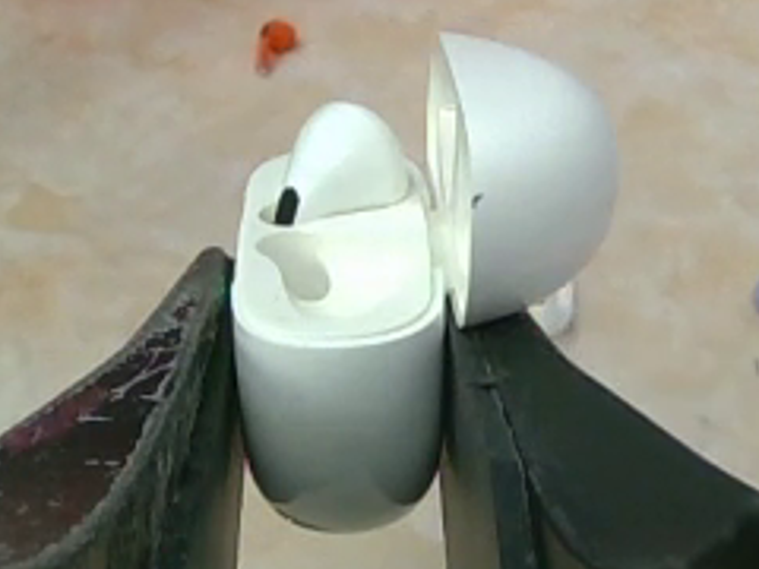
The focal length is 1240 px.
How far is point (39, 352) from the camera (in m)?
0.43
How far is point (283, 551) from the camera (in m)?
0.36
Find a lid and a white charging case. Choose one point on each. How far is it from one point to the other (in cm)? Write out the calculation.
Lid: pixel (520, 137), depth ≈ 11.4 cm
White charging case: pixel (393, 248), depth ≈ 12.4 cm
Gap in the image plane ≈ 1.6 cm
Depth gap = 12.4 − 11.4 = 1.0 cm
Straight-line distance = √(gap in the image plane² + depth gap²) = √(1.6² + 1.0²) = 1.9 cm
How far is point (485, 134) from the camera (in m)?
0.11
